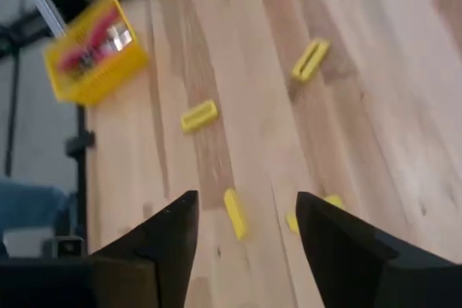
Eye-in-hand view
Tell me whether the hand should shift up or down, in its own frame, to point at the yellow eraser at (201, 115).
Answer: Down
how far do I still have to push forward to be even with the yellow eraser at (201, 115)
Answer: Approximately 26.9 cm
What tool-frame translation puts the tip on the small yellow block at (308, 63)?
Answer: 9.3 cm right, then 4.2 cm up, then 25.5 cm forward
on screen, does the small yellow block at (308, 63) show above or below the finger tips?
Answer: Above
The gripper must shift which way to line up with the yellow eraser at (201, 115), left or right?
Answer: Left
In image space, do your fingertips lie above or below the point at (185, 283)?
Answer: Above
